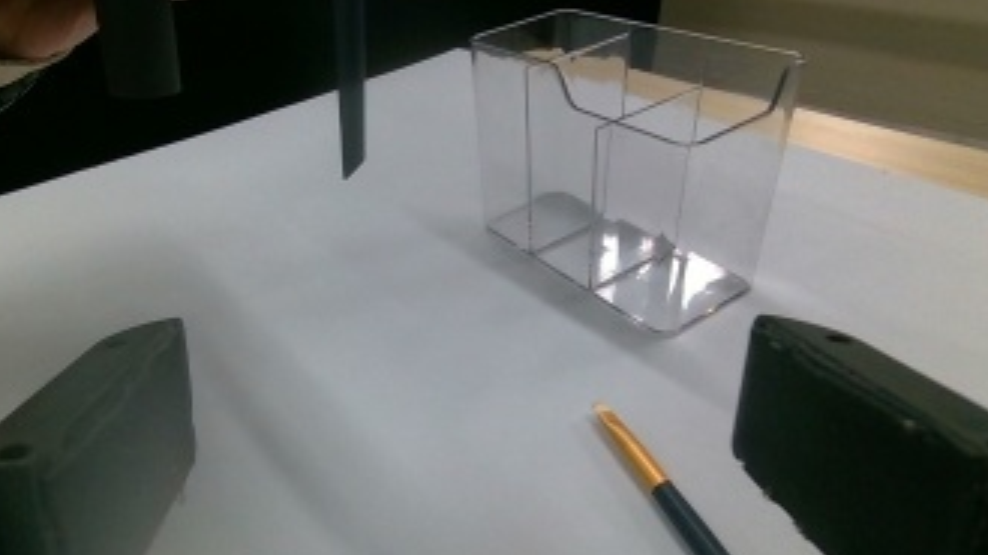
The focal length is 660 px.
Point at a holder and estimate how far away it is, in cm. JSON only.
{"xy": [584, 163], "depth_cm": 26.2}
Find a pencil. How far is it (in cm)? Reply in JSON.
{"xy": [707, 550], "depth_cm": 18.7}
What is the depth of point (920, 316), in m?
0.258
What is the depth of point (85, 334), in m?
0.326
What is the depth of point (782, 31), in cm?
134.9
